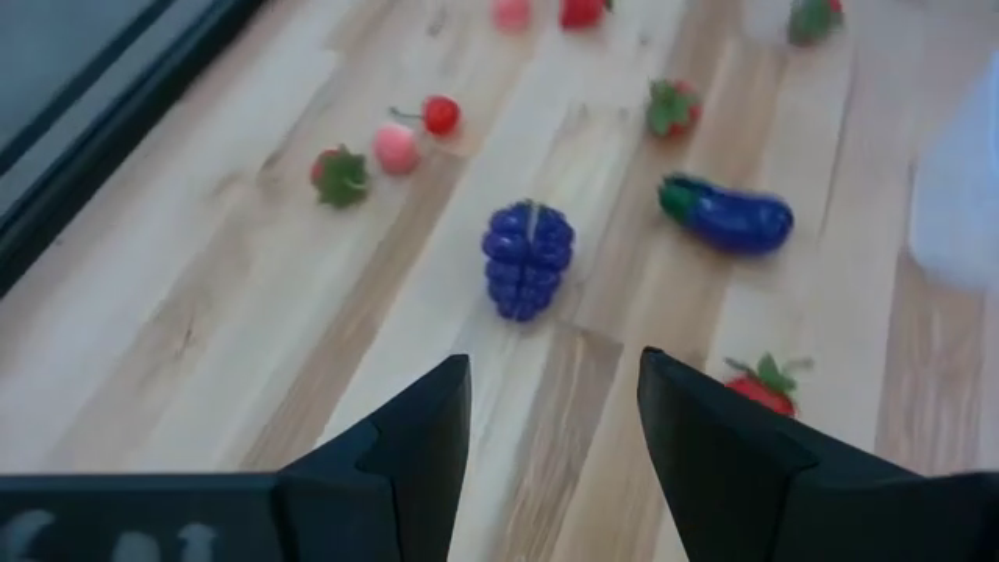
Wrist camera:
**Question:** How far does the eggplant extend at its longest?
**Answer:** Around 2.8 inches

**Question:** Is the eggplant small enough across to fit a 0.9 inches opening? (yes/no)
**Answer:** No

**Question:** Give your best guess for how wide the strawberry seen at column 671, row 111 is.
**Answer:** Around 1.3 inches

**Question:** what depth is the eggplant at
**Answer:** Around 10.9 inches

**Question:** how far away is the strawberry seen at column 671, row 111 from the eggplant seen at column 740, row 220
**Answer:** Around 3.4 inches

